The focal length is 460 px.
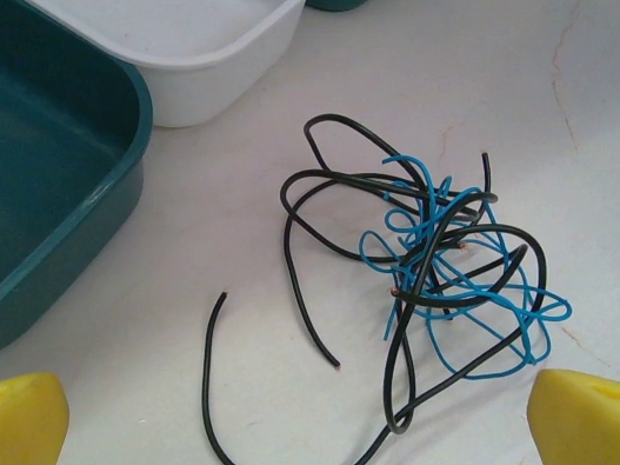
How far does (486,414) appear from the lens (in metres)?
0.240

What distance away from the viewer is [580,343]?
10.59 inches

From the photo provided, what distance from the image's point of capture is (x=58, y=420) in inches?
3.58

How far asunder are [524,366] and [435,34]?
0.253m

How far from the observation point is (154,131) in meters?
0.272

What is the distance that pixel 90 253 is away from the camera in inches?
8.39

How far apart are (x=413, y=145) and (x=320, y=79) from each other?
0.257ft

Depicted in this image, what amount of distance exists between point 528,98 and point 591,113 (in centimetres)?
5.2

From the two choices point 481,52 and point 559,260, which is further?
point 481,52

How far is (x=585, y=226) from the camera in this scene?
0.308 metres

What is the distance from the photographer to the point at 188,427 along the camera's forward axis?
209 mm

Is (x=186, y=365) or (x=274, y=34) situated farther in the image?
(x=274, y=34)

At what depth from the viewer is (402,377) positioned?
0.787 ft

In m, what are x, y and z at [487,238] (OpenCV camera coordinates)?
(0.108, 0.003, 0.286)

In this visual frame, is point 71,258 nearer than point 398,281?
Yes

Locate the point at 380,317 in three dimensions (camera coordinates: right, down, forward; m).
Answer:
(0.038, 0.045, 0.251)

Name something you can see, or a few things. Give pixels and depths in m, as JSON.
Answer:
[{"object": "white bin", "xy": [235, 82], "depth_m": 0.260}, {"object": "table", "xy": [571, 47], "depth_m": 0.392}]

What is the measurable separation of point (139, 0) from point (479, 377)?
0.321m
